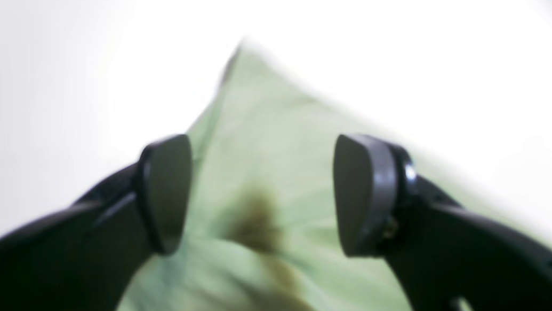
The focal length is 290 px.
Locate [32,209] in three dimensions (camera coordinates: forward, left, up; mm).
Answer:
(136, 120, -27)

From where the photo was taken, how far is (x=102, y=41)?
6.45 inches

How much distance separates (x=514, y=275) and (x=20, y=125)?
0.650ft

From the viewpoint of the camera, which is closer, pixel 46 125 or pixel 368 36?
pixel 46 125

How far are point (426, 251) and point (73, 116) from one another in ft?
0.561

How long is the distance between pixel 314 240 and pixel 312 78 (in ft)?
0.354

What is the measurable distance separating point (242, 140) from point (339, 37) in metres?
0.109

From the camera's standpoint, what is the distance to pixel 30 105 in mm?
145

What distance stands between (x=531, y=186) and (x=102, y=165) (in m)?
0.326

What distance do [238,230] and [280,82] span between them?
0.325 feet

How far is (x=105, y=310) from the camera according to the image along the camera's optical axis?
0.217ft

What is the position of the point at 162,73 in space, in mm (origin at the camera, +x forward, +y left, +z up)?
(171, 67, 48)

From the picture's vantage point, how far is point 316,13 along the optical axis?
21.7 cm

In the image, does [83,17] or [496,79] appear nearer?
[83,17]

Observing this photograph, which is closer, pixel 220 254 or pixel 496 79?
pixel 220 254

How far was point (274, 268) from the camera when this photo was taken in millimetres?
165

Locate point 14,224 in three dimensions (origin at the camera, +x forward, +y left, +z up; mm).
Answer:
(132, 126, -33)

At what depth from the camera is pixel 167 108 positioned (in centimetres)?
16.7

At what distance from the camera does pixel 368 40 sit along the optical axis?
227mm

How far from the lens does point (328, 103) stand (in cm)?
20.3

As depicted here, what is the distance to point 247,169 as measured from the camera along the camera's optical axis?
0.175 meters
